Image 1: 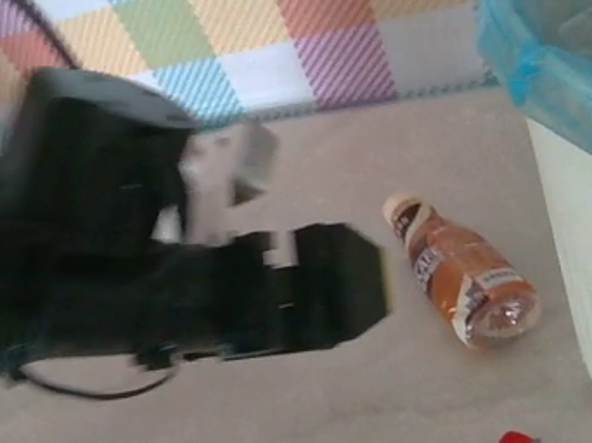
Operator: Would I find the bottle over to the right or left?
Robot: right
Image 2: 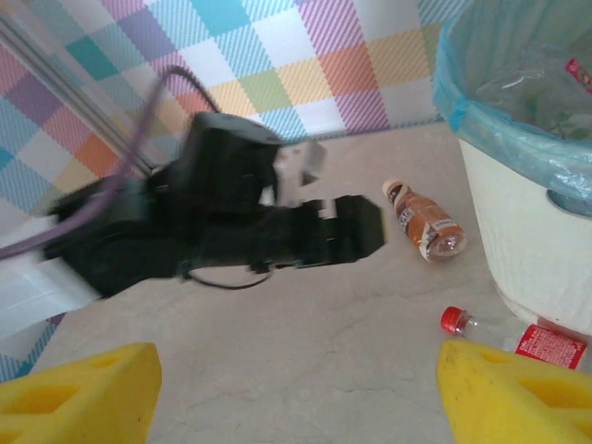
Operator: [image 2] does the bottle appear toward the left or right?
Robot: right
